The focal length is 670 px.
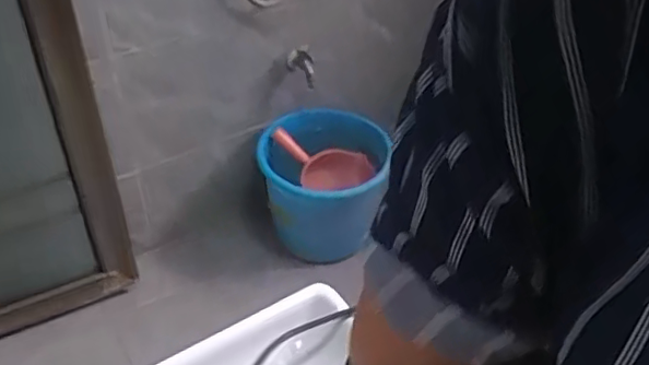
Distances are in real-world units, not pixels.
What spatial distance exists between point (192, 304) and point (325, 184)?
47.9 centimetres

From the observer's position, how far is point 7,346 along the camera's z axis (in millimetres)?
1507

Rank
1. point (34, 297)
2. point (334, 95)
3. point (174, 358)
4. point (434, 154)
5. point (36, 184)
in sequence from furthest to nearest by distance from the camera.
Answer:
point (334, 95)
point (34, 297)
point (36, 184)
point (174, 358)
point (434, 154)

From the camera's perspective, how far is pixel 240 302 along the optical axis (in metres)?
1.60

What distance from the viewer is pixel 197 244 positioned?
5.654 ft

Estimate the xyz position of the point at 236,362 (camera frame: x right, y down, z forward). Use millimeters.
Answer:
(-68, 140, 521)

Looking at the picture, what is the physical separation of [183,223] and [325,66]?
0.53m

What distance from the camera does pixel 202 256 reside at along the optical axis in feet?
5.72

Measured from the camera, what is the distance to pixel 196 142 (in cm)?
158.0

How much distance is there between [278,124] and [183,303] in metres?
0.53

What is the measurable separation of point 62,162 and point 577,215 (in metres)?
1.24

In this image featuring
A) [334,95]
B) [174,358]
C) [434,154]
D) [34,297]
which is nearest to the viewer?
[434,154]

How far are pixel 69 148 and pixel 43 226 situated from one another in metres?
0.19

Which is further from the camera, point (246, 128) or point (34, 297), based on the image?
point (246, 128)

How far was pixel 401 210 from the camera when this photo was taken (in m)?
0.31

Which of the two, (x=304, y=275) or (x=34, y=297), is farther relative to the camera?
(x=304, y=275)

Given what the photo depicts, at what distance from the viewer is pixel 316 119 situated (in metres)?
1.64

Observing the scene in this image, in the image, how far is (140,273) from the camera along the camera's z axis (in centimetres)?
163.9

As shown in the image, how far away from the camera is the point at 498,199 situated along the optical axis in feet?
0.84

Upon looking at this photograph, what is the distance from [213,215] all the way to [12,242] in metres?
0.50

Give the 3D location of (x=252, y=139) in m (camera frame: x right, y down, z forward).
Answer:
(-0.180, -0.109, 1.691)

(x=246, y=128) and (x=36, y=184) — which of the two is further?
(x=246, y=128)

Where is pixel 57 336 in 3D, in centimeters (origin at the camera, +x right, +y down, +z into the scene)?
(-62.0, 35.6, 155.7)
